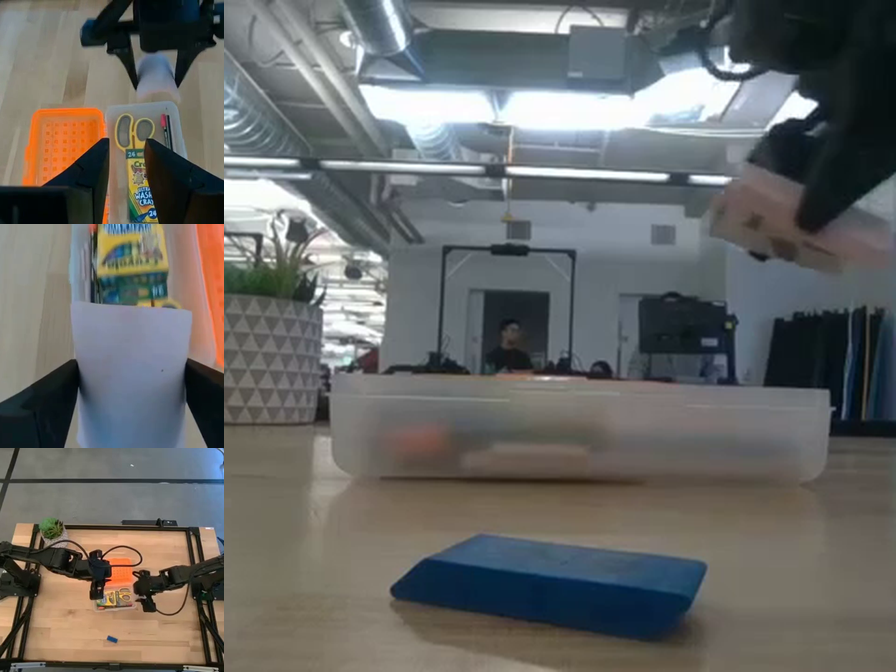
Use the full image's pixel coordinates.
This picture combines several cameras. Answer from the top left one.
- distance camera the yellow-green crayon box @ (140, 182)
Reply in plain English.
- The z-distance from the camera to the yellow-green crayon box @ (140, 182) is 31.7 cm.
- depth from camera for point (195, 15)
Reply in plain English.
- The range from the camera to point (195, 15) is 16.5 cm.
- Which of the two, point (53, 73) or point (165, 178), is further from the camera? Reply in plain English.
- Of point (53, 73) and point (165, 178), the one sitting further away is point (53, 73).
- How much depth separates point (204, 22) from point (145, 200)? Reply in plain English.
- From the viewpoint, point (145, 200) is farther than point (204, 22) by approximately 13.9 cm.
- Can you tell how far point (110, 205) is from the camera? Reply in plain English.
- Point (110, 205) has a depth from the camera of 34.0 cm.
- Guess how far point (36, 81) is from the lens. Reply in plain English.
- From the viewpoint of this photo, point (36, 81) is 45.5 cm away.
